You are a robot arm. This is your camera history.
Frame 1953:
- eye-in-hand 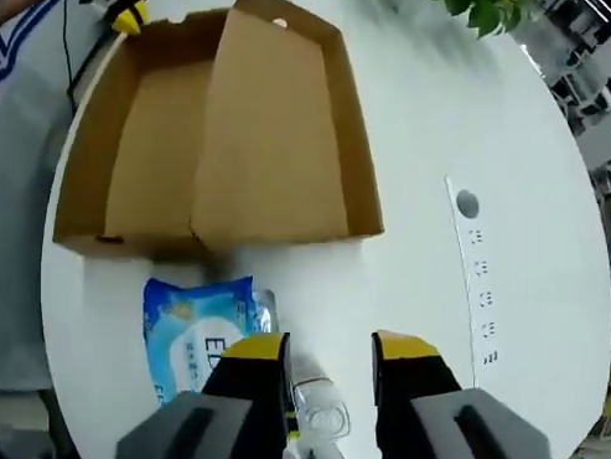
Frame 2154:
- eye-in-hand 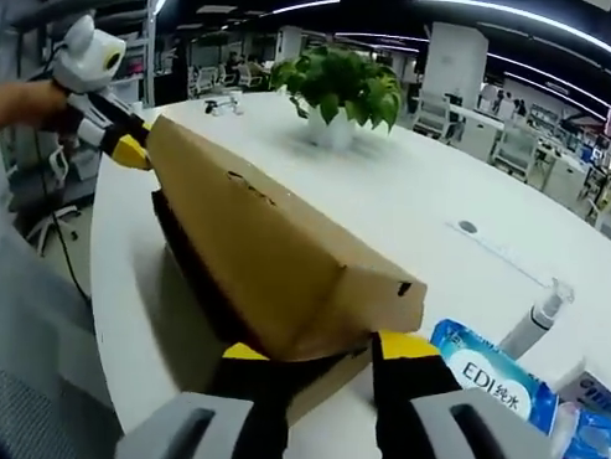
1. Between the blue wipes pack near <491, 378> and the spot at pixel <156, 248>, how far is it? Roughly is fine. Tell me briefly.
Around 44 cm.
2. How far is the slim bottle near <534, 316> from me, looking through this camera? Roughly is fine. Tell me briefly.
Close to 17 cm.
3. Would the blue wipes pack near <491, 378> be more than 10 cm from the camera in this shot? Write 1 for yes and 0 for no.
1
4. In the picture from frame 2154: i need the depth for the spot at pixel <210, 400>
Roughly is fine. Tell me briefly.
It's about 6 cm away.
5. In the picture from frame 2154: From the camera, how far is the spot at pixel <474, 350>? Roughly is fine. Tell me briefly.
I'd estimate 19 cm.
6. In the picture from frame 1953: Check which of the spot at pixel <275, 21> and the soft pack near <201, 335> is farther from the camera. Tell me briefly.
the spot at pixel <275, 21>
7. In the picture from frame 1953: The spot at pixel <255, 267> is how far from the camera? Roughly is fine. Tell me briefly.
Roughly 25 cm from the viewpoint.
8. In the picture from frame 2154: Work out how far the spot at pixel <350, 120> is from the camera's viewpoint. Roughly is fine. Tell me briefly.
Maybe 67 cm.
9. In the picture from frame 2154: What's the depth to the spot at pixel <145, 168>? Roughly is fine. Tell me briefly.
The camera is 24 cm from the spot at pixel <145, 168>.
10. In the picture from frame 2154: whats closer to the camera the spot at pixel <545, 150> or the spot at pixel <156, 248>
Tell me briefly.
Should be the spot at pixel <156, 248>.
